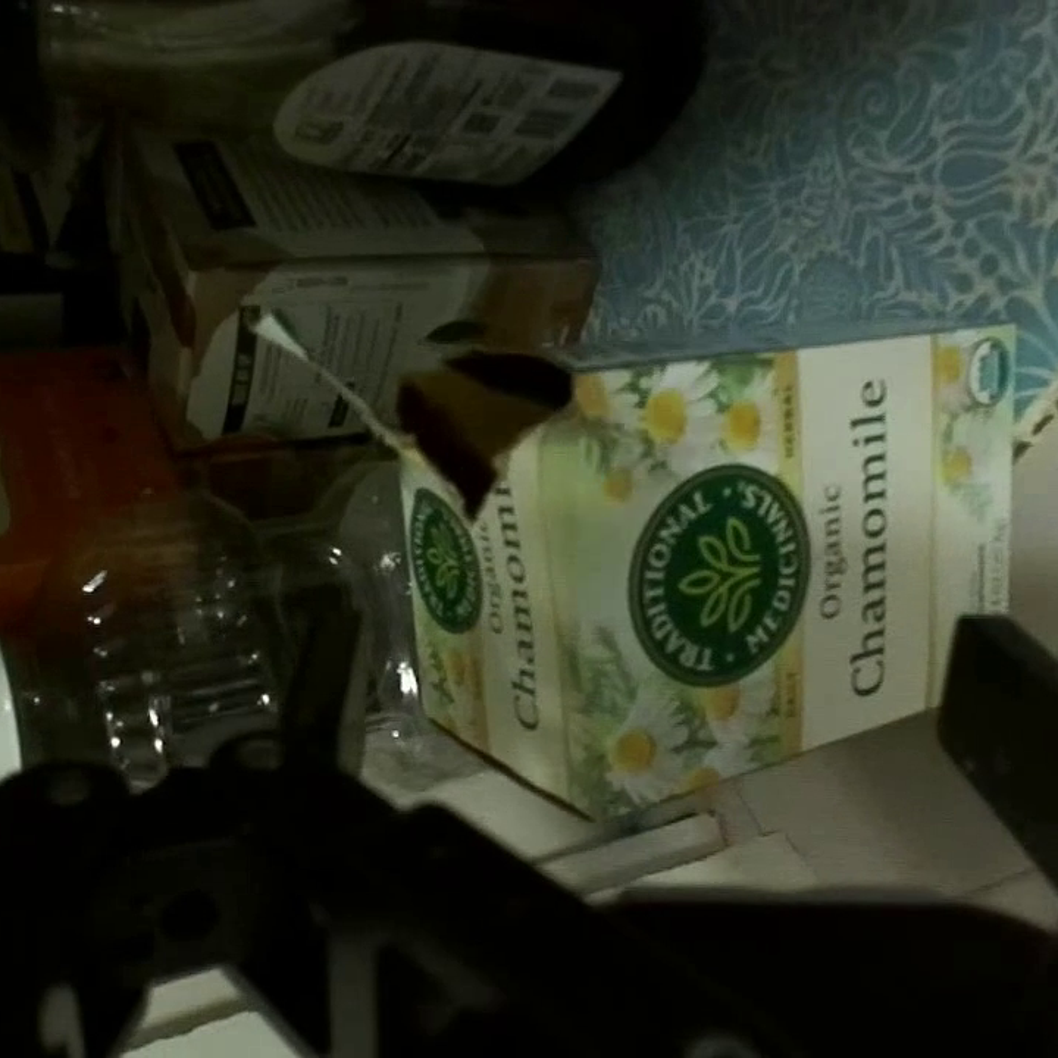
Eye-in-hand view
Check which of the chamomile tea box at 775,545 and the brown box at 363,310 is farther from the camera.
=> brown box
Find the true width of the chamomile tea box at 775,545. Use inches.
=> 3.1
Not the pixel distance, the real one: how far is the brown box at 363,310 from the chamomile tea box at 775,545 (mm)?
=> 157
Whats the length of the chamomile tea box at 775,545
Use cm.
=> 12.7
